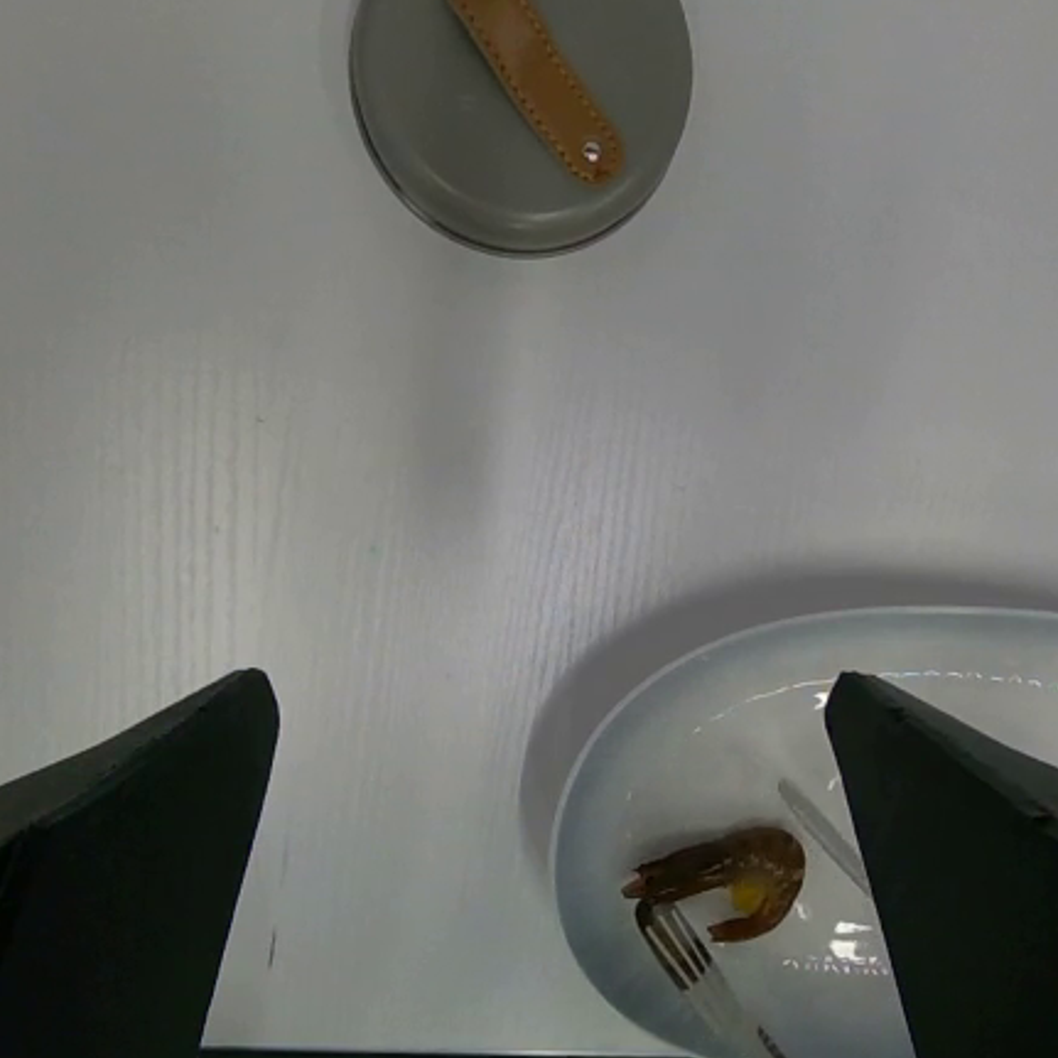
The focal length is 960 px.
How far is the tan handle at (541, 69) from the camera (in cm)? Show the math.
True size ≈ 1.9 cm
Edge pixels: (509, 91), (560, 57)
Size in pixels = sqrt((560 - 509)^2 + (91 - 57)^2) = 61 px
Distance from the camera = focal length * true size / size in pixels = 960 * 1.9 / 61 = 29.9 cm
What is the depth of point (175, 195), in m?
0.302
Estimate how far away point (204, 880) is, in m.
0.120
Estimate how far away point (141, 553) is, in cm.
32.2
